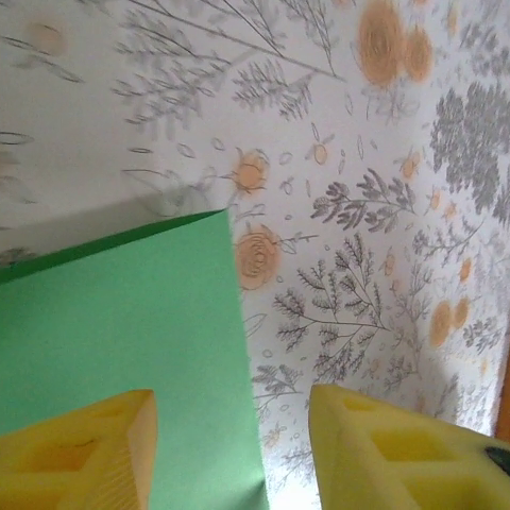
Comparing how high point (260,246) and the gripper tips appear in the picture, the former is higher.
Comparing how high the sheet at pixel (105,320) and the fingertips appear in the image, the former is higher.
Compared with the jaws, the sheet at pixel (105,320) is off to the left.
